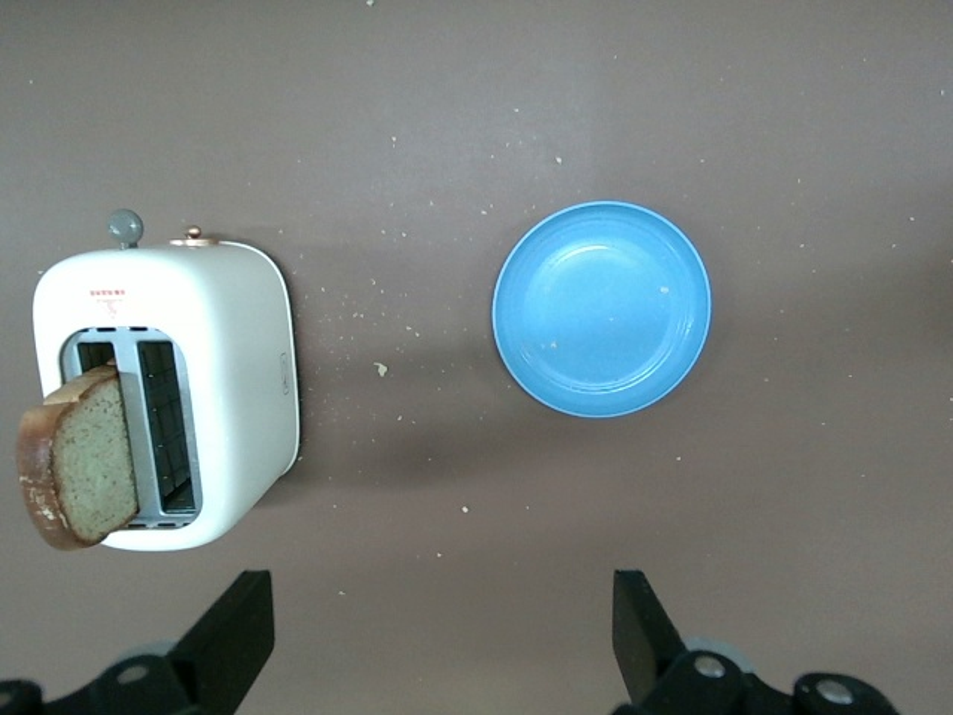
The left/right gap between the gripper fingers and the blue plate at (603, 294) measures 12.4 cm to the right.
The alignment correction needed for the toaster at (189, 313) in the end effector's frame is 18.7 cm to the left and 7.6 cm up.
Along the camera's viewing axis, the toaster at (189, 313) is 38.8 cm out.
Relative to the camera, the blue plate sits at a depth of 53.9 cm.
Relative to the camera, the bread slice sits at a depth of 35.7 cm.
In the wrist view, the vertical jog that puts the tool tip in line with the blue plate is 9.4 cm up.
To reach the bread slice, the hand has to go left.
